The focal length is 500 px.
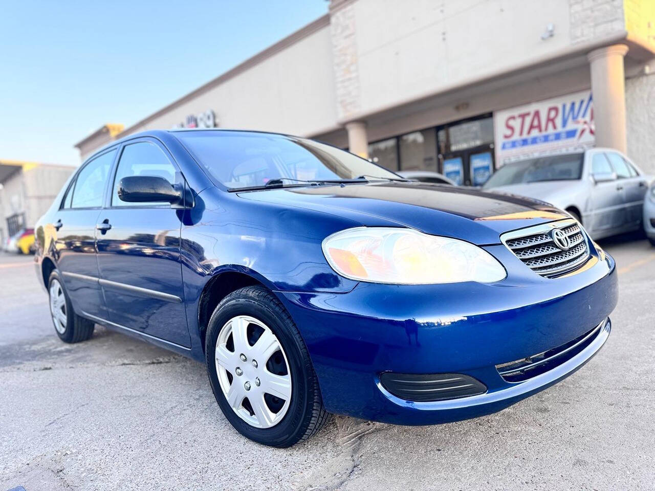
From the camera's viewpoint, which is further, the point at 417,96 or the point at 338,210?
the point at 417,96

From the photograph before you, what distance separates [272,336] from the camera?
82.1 inches

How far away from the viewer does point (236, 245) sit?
2211mm

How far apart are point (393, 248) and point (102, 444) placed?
1.66 metres

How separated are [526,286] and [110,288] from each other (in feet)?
8.31

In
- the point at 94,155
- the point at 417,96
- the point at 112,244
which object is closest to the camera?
the point at 112,244

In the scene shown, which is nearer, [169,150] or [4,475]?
[4,475]

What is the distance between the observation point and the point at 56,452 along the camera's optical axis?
2.30m

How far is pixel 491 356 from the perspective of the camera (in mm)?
1758

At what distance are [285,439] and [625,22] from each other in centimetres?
992

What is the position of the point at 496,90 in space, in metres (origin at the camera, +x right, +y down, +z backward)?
(4.24, -3.88, -12.61)

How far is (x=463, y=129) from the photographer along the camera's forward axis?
13.9m

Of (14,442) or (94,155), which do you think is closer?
(14,442)

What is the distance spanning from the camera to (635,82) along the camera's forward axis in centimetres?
1073

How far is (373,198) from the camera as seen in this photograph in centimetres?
231

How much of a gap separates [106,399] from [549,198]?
5.10m

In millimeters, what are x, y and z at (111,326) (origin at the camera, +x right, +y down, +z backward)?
(-1456, 546, -3387)

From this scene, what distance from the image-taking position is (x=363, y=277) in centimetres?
182

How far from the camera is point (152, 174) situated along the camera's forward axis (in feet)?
9.96

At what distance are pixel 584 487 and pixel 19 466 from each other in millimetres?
2273

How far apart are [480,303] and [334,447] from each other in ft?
3.03

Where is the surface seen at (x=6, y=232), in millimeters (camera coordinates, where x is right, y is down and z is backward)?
(-26857, -1050, -42125)

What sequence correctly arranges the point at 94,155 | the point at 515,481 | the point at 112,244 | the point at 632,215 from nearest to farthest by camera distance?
the point at 515,481 → the point at 112,244 → the point at 94,155 → the point at 632,215
